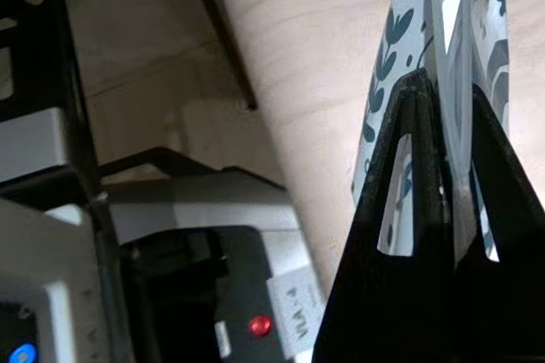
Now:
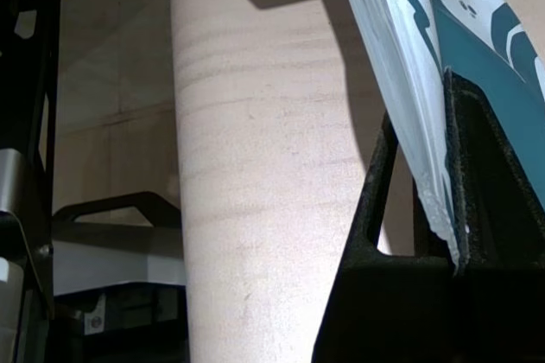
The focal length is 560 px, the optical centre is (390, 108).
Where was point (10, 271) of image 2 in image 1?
[82, 216]
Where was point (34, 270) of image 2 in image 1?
[98, 214]
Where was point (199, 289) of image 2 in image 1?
[303, 173]
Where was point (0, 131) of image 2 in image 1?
[37, 94]
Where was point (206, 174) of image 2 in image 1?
[287, 80]
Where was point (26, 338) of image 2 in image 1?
[108, 272]
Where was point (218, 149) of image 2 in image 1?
[292, 58]
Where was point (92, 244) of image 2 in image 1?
[118, 201]
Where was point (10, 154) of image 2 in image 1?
[54, 112]
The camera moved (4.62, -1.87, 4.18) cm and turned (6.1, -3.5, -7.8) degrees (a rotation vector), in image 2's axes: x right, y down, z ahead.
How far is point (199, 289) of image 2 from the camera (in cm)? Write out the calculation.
In image 1: (303, 173)
Lens distortion: small
Corrected for the turn = (303, 173) rotated by (-6.1, 3.5, 7.8) degrees = (324, 223)
Disparity in x = 324 - 199 = 125 px
Pixels from centre = 324 - 390 = -66 px
Depth = (focal length * move right - pixels from centre * move ahead) / disparity = (560 * 4.62 - (-66) * 4.18) / 125 = (2587.2 - (-275.88)) / 125 = 2863.08 / 125 = 22.9 cm
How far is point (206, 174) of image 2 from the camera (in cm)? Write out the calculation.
In image 1: (287, 80)
Lens distortion: small
Corrected for the turn = (287, 80) rotated by (-6.1, 3.5, 7.8) degrees = (323, 128)
Disparity in x = 323 - 206 = 117 px
Pixels from centre = 323 - 390 = -67 px
Depth = (focal length * move right - pixels from centre * move ahead) / disparity = (560 * 4.62 - (-67) * 4.18) / 117 = (2587.2 - (-280.06)) / 117 = 2867.26 / 117 = 24.5 cm
